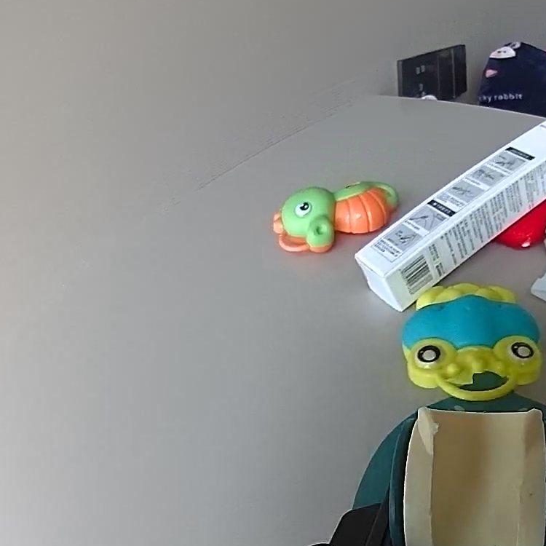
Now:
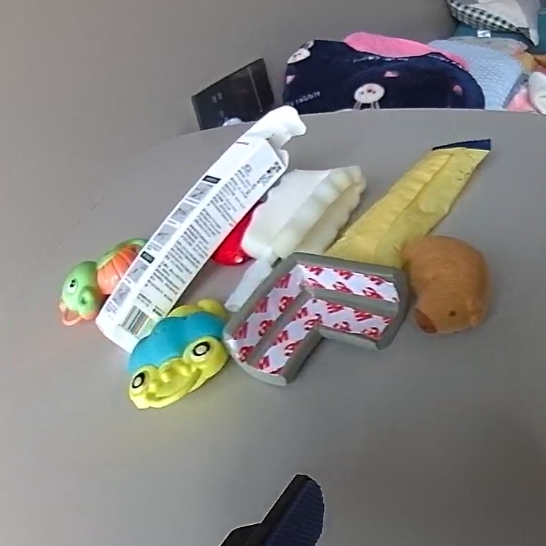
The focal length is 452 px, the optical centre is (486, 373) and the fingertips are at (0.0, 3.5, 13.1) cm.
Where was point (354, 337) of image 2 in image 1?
out of view
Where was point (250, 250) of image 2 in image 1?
out of view
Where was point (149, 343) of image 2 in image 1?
[449, 316]
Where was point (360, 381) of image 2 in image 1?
out of view
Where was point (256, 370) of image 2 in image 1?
out of view
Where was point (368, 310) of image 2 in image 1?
out of view
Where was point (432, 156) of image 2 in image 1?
out of view
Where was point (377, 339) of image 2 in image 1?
out of view
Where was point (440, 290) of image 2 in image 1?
out of view
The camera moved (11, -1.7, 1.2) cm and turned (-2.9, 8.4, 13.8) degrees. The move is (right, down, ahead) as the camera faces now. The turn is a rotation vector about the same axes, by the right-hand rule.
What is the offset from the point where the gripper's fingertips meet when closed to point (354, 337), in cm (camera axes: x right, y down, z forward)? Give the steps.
Match in image 1: out of view, so can't triangulate
Depth by eye ~ 18.3 cm
Right of the camera ~ -5.5 cm
Down from the camera ~ -1.5 cm
From the fingertips = (right, down, depth) - fingertips = (-5.5, -1.5, 18.3) - (0.0, 3.5, 13.1) = (-5.5, -5.0, 5.2) cm
If I closed now, would that point be between the fingertips? no
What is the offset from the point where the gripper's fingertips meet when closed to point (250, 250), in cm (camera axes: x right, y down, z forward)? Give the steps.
Match in image 1: out of view, so can't triangulate
Depth by eye ~ 20.7 cm
Right of the camera ~ -12.3 cm
Down from the camera ~ -6.5 cm
From the fingertips = (right, down, depth) - fingertips = (-12.3, -6.5, 20.7) - (0.0, 3.5, 13.1) = (-12.3, -10.0, 7.6) cm
If I closed now, would that point be between the fingertips? no
